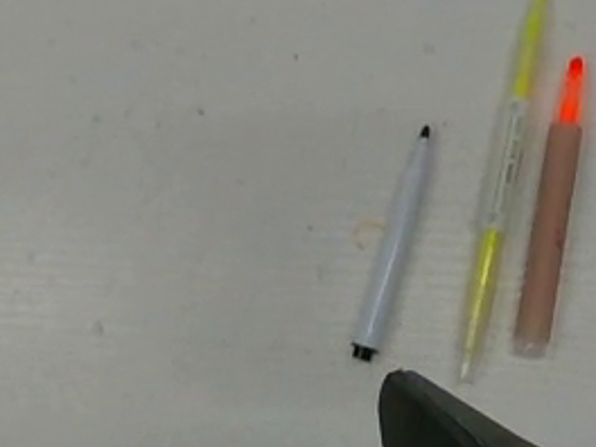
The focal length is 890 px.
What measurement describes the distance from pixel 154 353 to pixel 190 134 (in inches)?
3.40

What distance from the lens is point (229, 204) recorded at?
1.117 feet

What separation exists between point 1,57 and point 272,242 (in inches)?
5.64

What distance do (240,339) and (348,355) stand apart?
0.040 m

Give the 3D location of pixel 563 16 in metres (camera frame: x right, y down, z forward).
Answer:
(0.095, -0.074, 0.335)

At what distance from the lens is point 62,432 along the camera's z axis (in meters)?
0.333

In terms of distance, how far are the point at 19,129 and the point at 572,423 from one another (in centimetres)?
23.8

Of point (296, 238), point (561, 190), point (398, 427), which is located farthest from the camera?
point (296, 238)

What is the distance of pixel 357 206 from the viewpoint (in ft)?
1.093

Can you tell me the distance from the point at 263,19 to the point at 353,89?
47 millimetres

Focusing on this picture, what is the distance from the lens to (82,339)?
1.111 ft

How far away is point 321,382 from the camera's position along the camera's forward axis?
1.059ft

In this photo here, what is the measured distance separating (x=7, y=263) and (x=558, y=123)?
0.704 feet

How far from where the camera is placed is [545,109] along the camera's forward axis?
0.329 m

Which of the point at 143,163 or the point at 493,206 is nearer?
the point at 493,206

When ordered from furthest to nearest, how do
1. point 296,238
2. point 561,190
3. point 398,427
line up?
point 296,238
point 561,190
point 398,427

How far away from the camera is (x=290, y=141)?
1.120 ft

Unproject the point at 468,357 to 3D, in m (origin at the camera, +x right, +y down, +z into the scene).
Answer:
(0.057, 0.046, 0.311)

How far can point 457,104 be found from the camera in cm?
33.4

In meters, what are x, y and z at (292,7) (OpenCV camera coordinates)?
(-0.003, -0.084, 0.352)

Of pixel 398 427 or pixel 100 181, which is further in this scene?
pixel 100 181

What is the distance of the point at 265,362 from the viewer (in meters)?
0.327

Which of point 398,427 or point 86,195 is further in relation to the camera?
point 86,195
